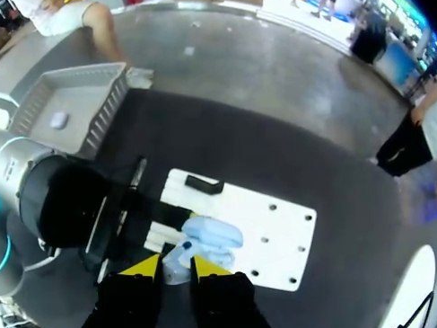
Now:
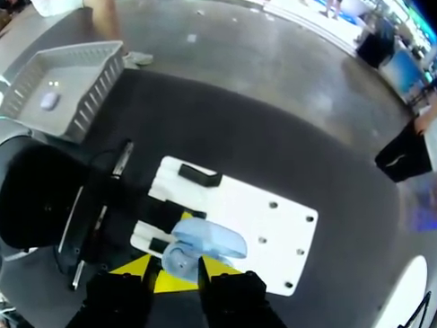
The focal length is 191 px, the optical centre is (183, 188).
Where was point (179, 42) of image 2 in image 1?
[178, 56]
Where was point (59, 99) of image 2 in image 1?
[69, 118]
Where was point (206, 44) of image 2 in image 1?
[204, 56]
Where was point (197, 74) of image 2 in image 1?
[197, 87]
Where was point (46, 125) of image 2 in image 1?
[59, 143]
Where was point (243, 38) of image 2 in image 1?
[239, 47]
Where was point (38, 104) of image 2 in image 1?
[48, 123]
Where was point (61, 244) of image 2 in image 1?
[88, 244]
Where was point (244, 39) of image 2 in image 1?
[240, 49]
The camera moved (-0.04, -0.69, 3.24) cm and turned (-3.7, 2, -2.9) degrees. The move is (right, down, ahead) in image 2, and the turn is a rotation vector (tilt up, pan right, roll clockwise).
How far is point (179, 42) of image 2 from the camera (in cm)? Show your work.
Same point in image 1: (178, 56)
Lens distortion: too large to triangulate
Estimated depth ≈ 132.0 cm
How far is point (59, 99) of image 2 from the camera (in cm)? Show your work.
Same point in image 1: (69, 118)
Lens distortion: too large to triangulate
Estimated depth ≈ 36.2 cm
